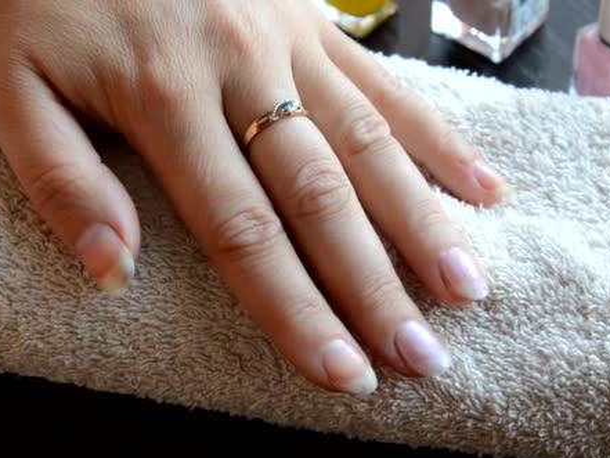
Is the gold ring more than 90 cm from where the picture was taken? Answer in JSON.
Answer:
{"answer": false}
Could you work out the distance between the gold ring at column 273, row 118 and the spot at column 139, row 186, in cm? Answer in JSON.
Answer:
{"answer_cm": 4.2}
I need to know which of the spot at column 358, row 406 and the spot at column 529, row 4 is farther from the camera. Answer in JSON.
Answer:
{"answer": "spot at column 529, row 4"}
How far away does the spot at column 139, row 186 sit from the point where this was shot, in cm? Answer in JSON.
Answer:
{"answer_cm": 45.3}
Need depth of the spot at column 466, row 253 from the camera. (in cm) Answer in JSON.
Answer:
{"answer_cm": 43.5}
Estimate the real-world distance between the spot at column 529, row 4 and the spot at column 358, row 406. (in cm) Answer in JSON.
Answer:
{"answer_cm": 17.9}
